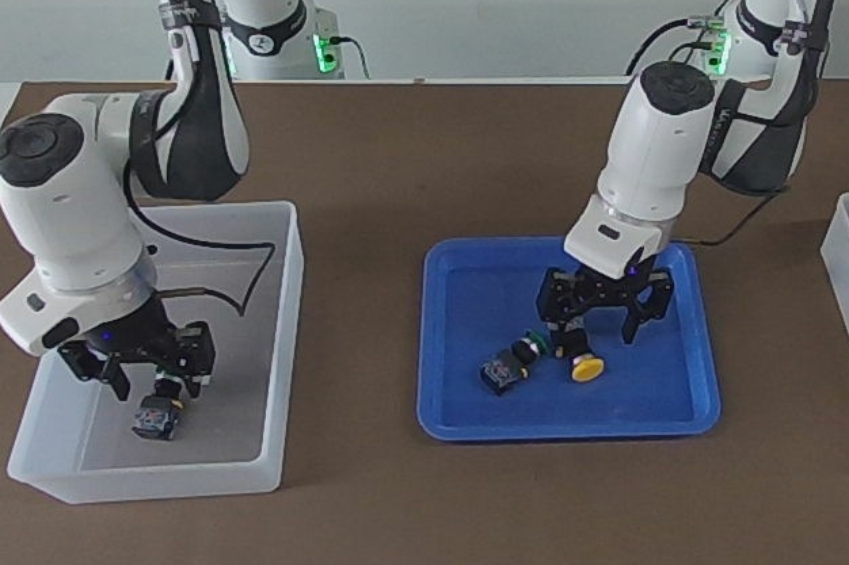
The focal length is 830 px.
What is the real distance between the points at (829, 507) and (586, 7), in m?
1.352
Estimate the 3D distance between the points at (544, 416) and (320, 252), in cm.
35.9
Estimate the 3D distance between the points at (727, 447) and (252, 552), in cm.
51.1
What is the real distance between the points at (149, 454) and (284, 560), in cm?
19.6
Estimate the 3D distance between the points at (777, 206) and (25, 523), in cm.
95.2
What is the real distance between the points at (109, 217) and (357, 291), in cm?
36.9
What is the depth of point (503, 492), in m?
0.882
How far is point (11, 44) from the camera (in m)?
1.919
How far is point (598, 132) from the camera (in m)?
1.199
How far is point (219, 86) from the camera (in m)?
0.747
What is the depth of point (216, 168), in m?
0.739
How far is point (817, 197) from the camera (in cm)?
112.3
